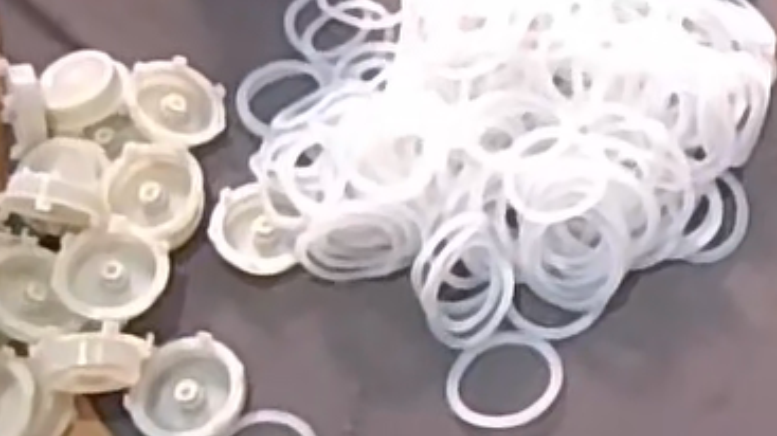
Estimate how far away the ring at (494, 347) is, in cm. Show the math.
Edge pixels: (445, 382), (564, 382)
Physical span ≈ 6.2 cm
Apparent span = 564 - 445 = 119 px
Focal length ≈ 1250 px
Depth = focal length * physical span / apparent span = 1250 * 6.2 / 119 = 65.1 cm
